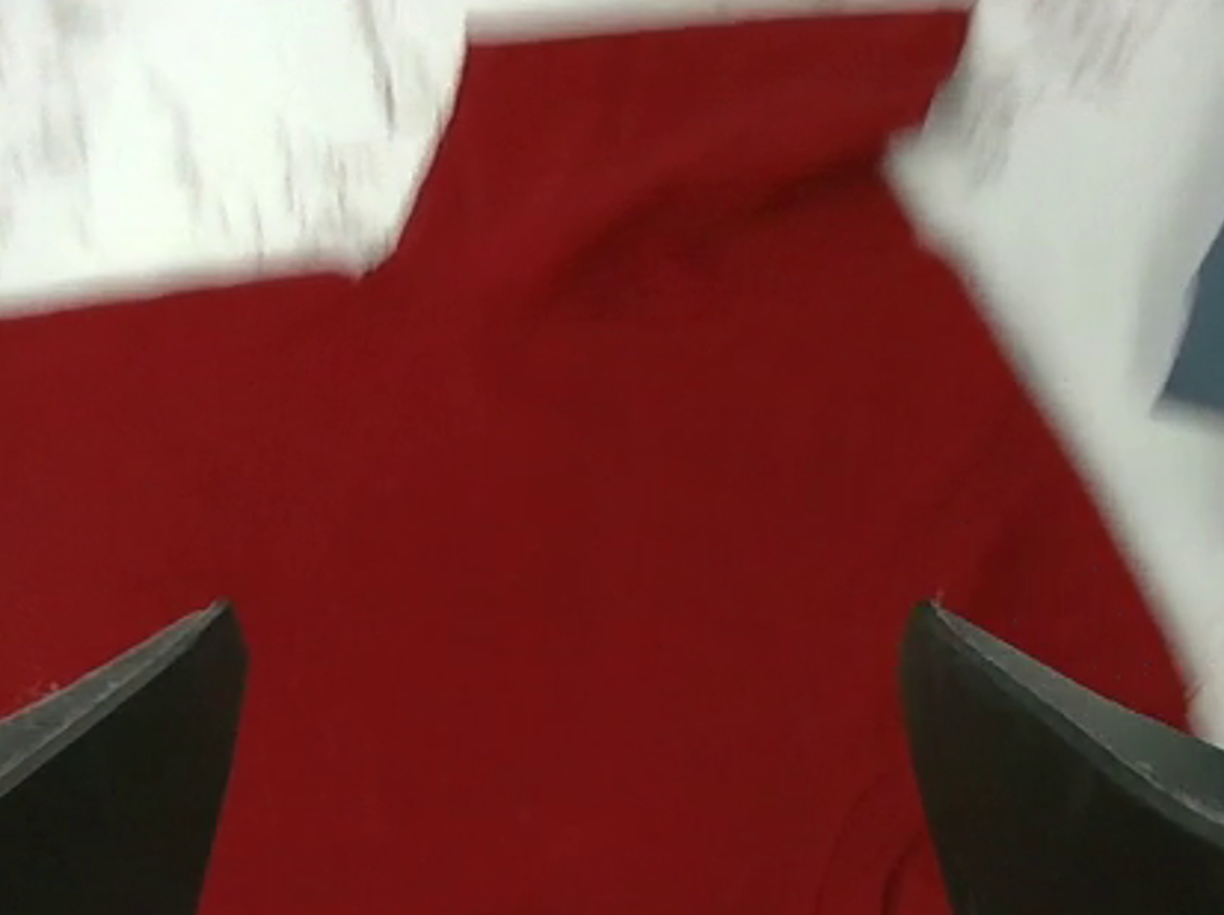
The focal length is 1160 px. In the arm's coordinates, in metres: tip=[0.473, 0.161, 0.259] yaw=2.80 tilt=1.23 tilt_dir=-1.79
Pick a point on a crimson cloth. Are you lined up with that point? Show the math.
Crimson cloth: at (573, 507)
Where the gripper would land if it went straight down: (811, 788)
Gap right in the image ≈ -0.073 m
Gap up in the image ≈ 0.095 m
Image right, in the arm's axes = (cos(yaw), sin(yaw)) = (cos(2.80), sin(2.80)) = (-0.942, 0.335)
Image up, in the arm's axes = (-sin(yaw), cos(yaw)) = (-0.335, -0.942)
Move = gap right * image right + gap up * image up = -0.073 * (-0.942, 0.335) + 0.095 * (-0.335, -0.942) = (0.037, -0.114) m
Goal = tip + move = (0.473, 0.161) + (0.037, -0.114) = (0.510, 0.047) m
Length of the move = sqrt(0.037^2 + (-0.114)^2) = 0.120 m
Lined up (within 0.02 m)? 0.120 >= 0.02, so no
